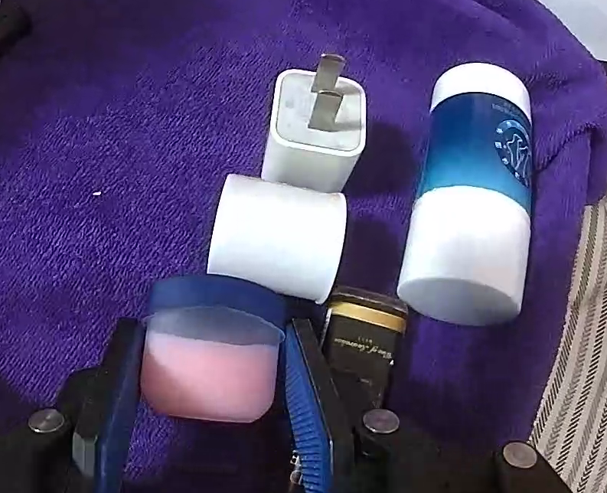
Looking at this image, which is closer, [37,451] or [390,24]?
[37,451]

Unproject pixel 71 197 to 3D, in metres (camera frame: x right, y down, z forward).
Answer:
(-0.070, -0.014, 0.130)

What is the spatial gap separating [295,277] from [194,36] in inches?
4.01

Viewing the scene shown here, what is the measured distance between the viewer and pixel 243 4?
164 millimetres

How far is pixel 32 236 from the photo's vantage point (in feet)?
0.406

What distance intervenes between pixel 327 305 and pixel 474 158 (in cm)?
5.6

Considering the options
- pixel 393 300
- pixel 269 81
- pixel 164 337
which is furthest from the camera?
pixel 269 81

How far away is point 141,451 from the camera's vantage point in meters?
0.111

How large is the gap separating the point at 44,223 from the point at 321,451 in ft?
0.339

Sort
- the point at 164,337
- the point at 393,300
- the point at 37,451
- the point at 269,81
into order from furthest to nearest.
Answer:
the point at 269,81, the point at 393,300, the point at 164,337, the point at 37,451

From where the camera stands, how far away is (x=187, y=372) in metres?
0.104

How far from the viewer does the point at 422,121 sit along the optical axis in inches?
6.26

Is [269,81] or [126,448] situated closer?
[126,448]

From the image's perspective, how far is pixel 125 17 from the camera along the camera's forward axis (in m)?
0.156

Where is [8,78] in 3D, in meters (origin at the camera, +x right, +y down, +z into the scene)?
(-0.107, -0.062, 0.140)

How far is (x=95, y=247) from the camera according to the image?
0.126 meters

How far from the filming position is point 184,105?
0.480ft

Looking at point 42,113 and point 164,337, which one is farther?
point 42,113

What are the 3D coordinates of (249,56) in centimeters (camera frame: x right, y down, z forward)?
(-1.8, -6.8, 15.7)

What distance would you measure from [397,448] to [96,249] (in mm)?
98

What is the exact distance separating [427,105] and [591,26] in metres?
0.082

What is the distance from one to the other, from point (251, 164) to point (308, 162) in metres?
0.028

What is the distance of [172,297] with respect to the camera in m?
0.109
